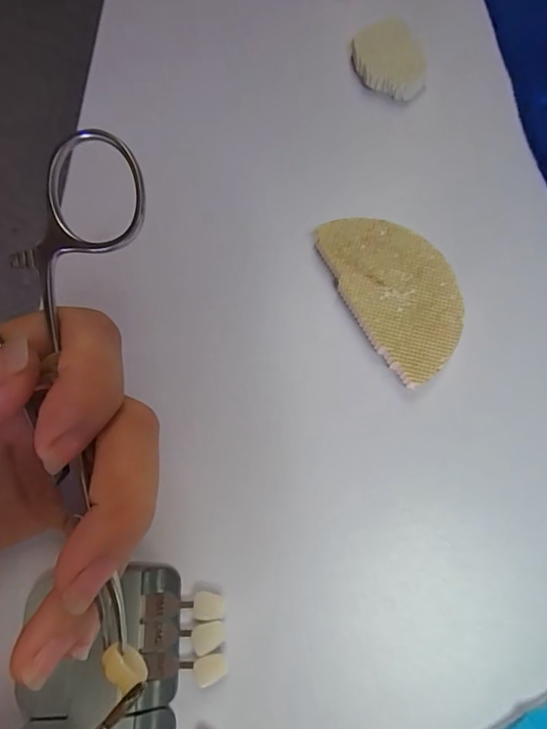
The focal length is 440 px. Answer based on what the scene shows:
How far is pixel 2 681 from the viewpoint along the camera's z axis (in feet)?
0.520

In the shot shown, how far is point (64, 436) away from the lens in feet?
0.329

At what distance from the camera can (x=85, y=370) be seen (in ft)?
0.344

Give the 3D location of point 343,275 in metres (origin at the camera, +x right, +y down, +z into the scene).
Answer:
(0.030, -0.037, 0.174)

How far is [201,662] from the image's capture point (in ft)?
0.472

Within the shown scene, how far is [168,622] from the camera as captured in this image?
0.151m

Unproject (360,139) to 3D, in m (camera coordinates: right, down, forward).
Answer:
(0.051, -0.128, 0.238)

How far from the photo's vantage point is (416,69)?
0.205 m

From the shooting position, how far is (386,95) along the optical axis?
0.690 ft

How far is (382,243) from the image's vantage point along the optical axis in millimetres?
178

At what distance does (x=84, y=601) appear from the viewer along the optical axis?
0.100 meters

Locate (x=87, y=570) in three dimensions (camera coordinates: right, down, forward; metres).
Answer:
(-0.039, 0.044, 0.100)

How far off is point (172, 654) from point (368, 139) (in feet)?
0.820
